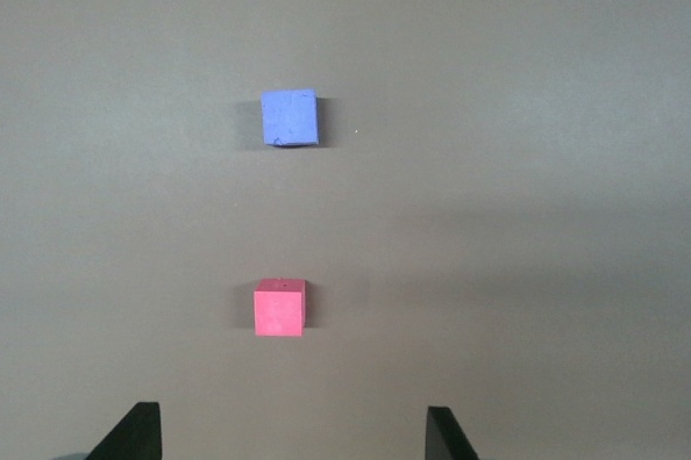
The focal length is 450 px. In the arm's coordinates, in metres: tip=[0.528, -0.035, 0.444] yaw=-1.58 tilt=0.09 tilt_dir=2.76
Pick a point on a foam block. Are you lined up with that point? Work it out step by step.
Foam block: pixel (289, 110)
Where the gripper would land: (325, 250)
Error right in the image ≈ -0.037 m
Error up in the image ≈ 0.171 m
Image right, in the arm's axes = (cos(yaw), sin(yaw)) = (cos(-1.58), sin(-1.58)) = (-0.009, -1.000)
Image up, in the arm's axes = (-sin(yaw), cos(yaw)) = (1.000, -0.009)
Move = error right * image right + error up * image up = -0.037 * (-0.009, -1.000) + 0.171 * (1.000, -0.009) = (0.171, 0.035) m
New position = tip + move = (0.528, -0.035) + (0.171, 0.035) = (0.699, 0.000) m
Distance to move = sqrt(0.171^2 + 0.035^2) = 0.175 m
Lined up (within 0.02 m)? 0.175 >= 0.02, so no
